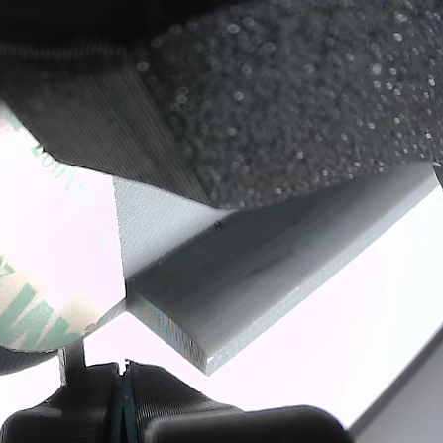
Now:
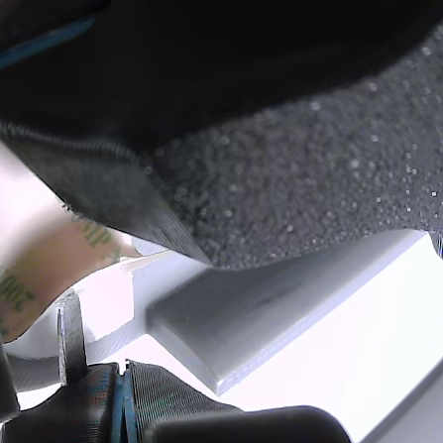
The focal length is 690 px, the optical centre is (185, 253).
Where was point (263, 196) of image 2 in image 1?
[272, 109]
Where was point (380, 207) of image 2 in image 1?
[398, 131]
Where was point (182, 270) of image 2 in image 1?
[166, 236]
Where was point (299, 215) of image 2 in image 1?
[311, 137]
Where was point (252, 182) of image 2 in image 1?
[261, 89]
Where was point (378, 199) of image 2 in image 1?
[397, 120]
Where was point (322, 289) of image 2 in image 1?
[315, 259]
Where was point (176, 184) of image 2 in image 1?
[175, 89]
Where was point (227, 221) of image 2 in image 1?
[230, 142]
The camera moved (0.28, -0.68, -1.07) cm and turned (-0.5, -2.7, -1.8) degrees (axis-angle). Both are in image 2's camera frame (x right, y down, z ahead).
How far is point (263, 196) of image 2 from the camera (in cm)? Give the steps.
Same point in image 1: (272, 109)
Lens distortion: too large to triangulate
Depth ≈ 6.7 cm
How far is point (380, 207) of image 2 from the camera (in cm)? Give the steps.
Same point in image 1: (398, 131)
Lens distortion: too large to triangulate
Depth ≈ 7.3 cm
